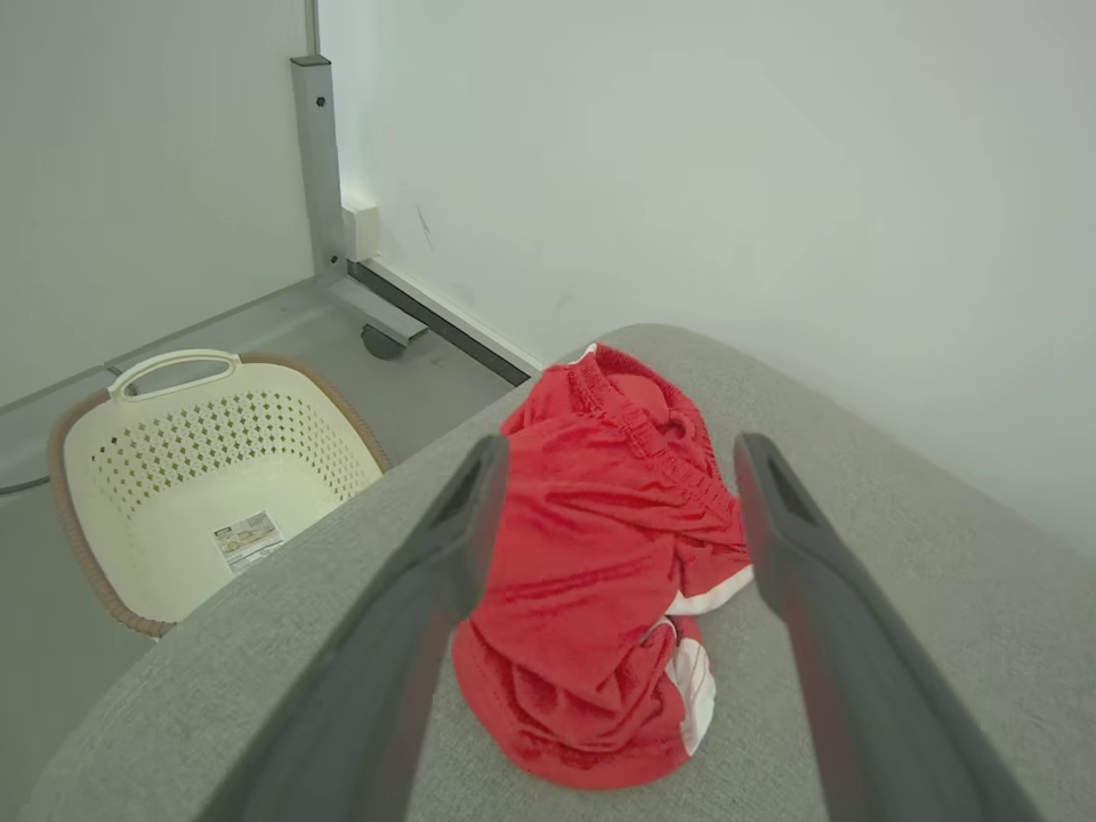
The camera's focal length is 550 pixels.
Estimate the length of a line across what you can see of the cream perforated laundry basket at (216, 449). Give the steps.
Physical size ≈ 27.3 cm
Edge pixels: (75, 552), (317, 376)
Apparent size = √((317 − 75)² + (552 − 376)²) = 299 px
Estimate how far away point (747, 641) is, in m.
0.274
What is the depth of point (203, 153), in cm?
60.3
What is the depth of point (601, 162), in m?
0.615
